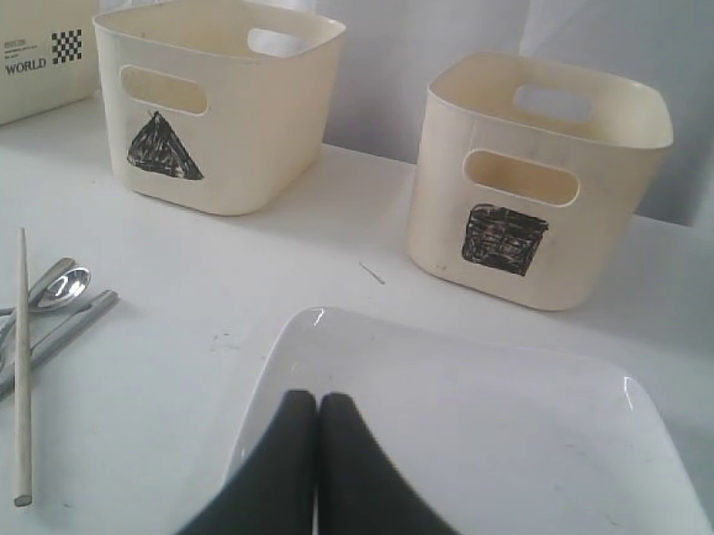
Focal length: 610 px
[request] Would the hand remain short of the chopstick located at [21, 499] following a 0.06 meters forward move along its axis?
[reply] Yes
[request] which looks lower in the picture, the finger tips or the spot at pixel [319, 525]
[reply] The spot at pixel [319, 525]
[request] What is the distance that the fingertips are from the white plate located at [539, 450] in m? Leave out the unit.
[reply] 0.283
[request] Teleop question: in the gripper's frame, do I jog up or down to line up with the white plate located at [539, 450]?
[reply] down
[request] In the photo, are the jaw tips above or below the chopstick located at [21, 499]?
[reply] Above
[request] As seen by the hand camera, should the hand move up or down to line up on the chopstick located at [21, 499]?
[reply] down
